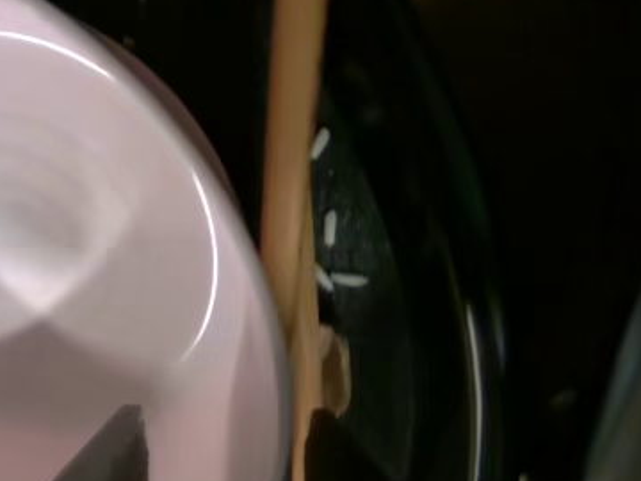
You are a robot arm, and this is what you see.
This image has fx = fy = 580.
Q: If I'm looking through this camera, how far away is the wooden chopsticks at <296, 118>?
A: 8.4 cm.
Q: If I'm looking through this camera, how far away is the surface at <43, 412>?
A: 12.5 cm.
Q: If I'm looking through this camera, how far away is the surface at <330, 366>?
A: 12.6 cm.
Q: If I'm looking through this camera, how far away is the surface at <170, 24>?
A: 10.0 cm.
